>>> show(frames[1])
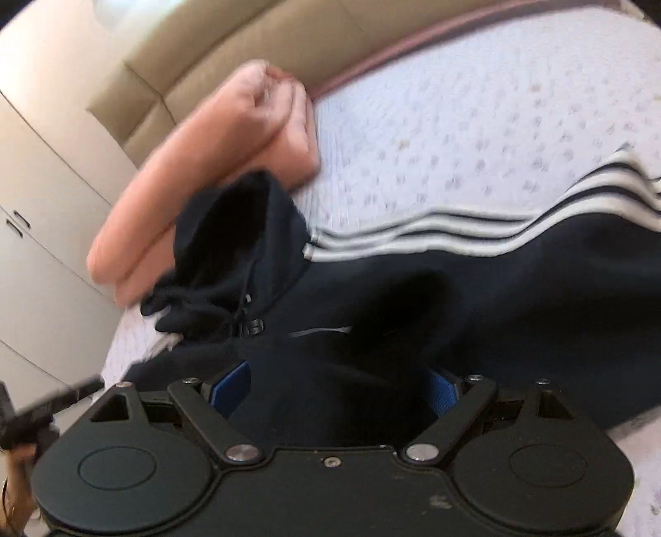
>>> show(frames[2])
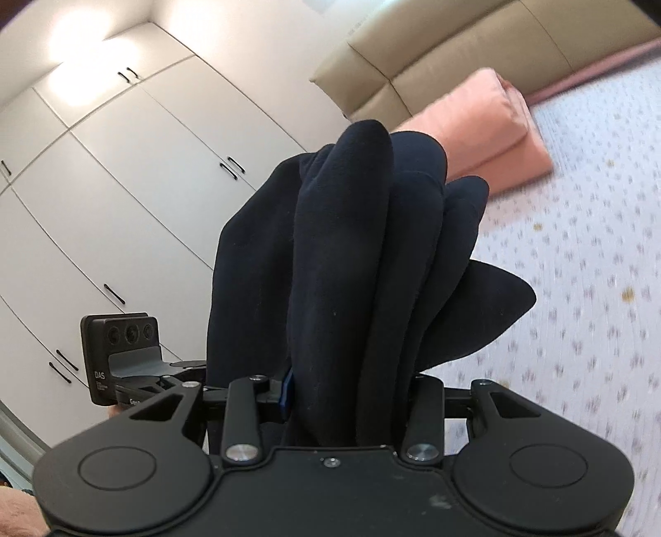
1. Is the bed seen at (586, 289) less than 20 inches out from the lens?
yes
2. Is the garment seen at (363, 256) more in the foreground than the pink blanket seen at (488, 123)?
yes
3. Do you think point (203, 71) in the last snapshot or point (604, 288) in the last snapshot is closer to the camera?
point (604, 288) in the last snapshot
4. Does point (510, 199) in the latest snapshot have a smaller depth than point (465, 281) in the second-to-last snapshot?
no
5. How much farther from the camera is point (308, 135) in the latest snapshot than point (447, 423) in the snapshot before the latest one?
62.2 inches
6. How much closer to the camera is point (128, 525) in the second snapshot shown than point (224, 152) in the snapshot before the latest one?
16.1 inches
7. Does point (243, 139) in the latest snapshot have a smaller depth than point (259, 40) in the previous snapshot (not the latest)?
no
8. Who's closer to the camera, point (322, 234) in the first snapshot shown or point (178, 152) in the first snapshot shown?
point (322, 234) in the first snapshot shown
